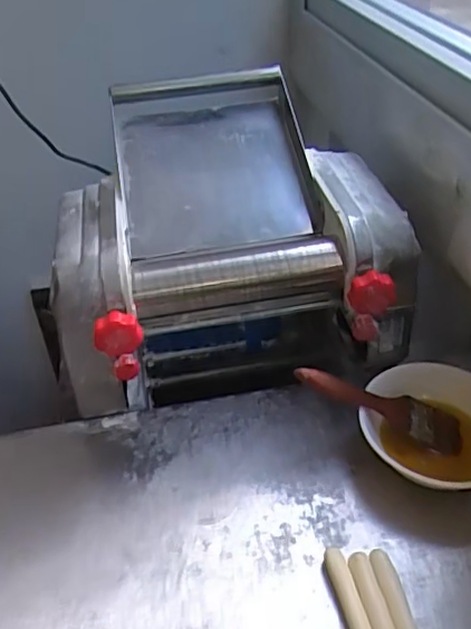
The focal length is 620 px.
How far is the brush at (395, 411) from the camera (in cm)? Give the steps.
Edges: (294, 370), (461, 440)
Actual size across the line of sight ≈ 18.2 cm
Size in pixels = √((461 − 294)² + (440 − 370)²) = 181 px
Depth = focal length × actual size / size in pixels = 620 × 18.2 / 181 = 62.3 cm
